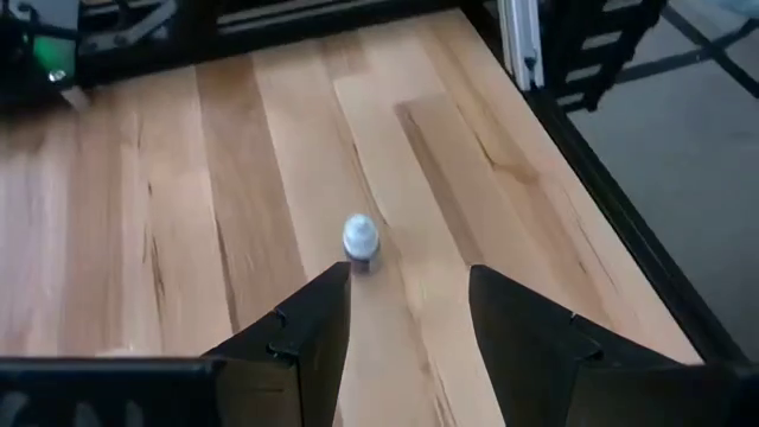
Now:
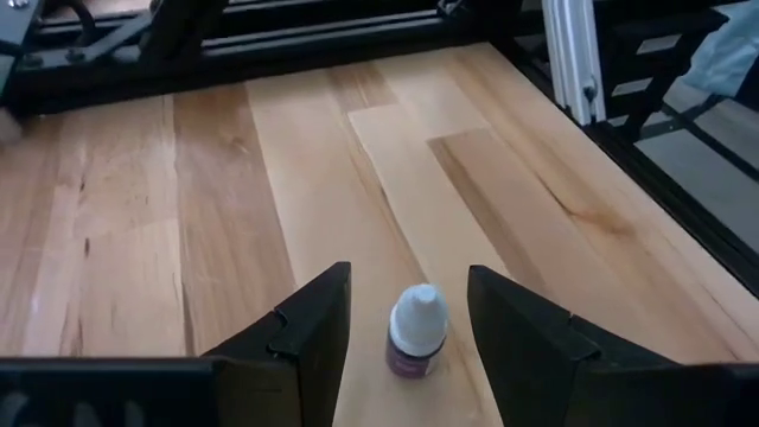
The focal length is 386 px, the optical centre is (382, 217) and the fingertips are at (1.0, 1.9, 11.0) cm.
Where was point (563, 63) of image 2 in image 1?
[510, 33]
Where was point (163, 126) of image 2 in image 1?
[190, 93]
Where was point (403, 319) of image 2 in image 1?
[350, 234]
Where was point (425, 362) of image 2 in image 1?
[368, 262]
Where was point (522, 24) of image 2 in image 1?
out of view
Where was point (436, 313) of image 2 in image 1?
[368, 227]
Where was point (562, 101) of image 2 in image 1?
[510, 67]
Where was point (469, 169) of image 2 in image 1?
[423, 129]
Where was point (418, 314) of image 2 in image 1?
[359, 229]
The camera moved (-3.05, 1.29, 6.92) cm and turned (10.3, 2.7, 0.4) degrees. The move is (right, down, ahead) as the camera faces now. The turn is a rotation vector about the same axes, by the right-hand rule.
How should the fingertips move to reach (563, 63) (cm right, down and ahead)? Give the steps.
In image 1: (510, 33)
Lens distortion: small
Without the rotation = (510, 33) rotated by (-10.3, -2.7, -0.4) degrees = (482, 113)
Parallax in x = 482 - 563 = -81 px
Pixels from centre = 482 - 382 = 100 px
Depth = (focal length · move right - pixels from centre · move ahead) / parallax = (386 · (-3.05) - 100 · 6.92) / (-81) = (-1177.3 - 692) / (-81) = -1869.3 / (-81) = 23.1 cm
Right of the camera ≈ 11.0 cm
Down from the camera ≈ -9.3 cm
Offset = (right, down, depth) - fingertips = (11.0, -9.3, 23.1) - (1.0, 1.9, 11.0) = (10.0, -11.2, 12.1) cm
Is that point where the fingertips would close? no
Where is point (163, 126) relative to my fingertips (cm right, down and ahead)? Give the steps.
In image 1: (190, 93)
Lens distortion: small
Without the rotation = (190, 93) rotated by (-10.3, -2.7, -0.4) degrees = (174, 165)
Parallax in y = 165 - 126 = 39 px
Pixels from centre = 165 - 217 = -52 px
Depth = (focal length · move down - pixels from centre · move ahead) / parallax = (386 · 1.29 - (-52) · 6.92) / 39 = (497.94 - (-359.84)) / 39 = 857.78 / 39 = 22.0 cm
Right of the camera ≈ -12.7 cm
Down from the camera ≈ -5.2 cm
Offset = (right, down, depth) - fingertips = (-12.7, -5.2, 22.0) - (1.0, 1.9, 11.0) = (-13.7, -7.1, 11.0) cm
Is that point where the fingertips would close? no
